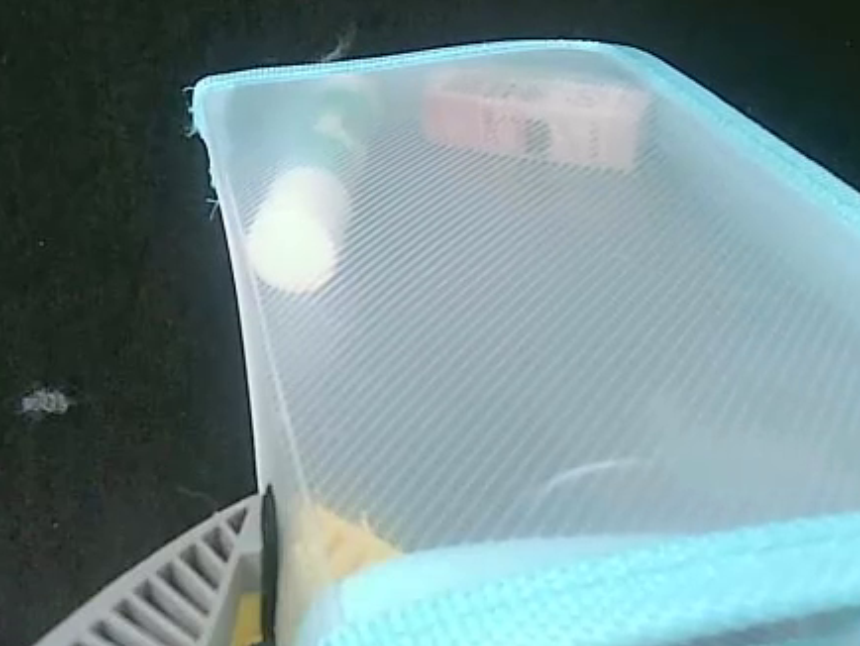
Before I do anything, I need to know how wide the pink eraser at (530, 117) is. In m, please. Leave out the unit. 0.021
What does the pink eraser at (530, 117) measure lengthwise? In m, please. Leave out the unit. 0.060
